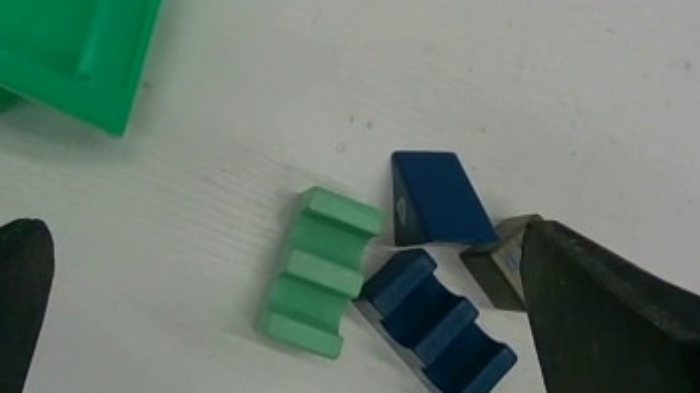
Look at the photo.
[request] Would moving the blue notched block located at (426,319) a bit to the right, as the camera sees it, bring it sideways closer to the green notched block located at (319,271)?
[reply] no
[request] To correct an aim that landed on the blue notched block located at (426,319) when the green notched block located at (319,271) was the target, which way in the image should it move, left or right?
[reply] left
